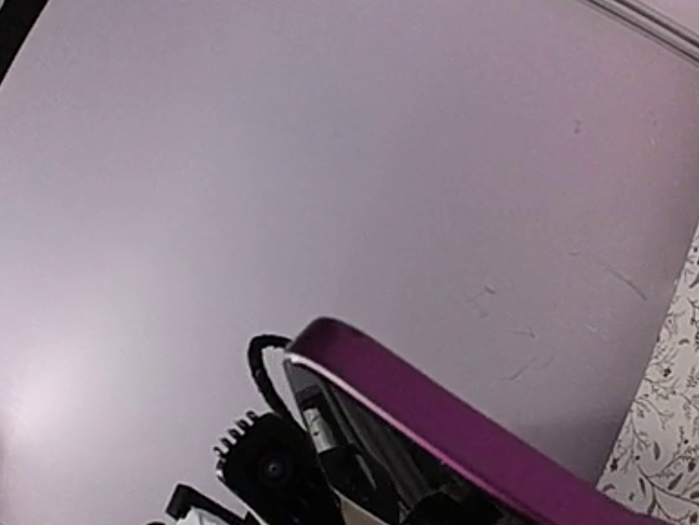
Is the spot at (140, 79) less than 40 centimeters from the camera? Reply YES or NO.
NO

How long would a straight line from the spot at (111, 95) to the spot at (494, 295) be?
about 56.1 centimeters

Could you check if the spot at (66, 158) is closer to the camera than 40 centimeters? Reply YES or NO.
NO

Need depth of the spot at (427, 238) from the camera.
about 75.1 centimeters

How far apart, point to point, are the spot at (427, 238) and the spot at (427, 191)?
about 5.9 centimeters

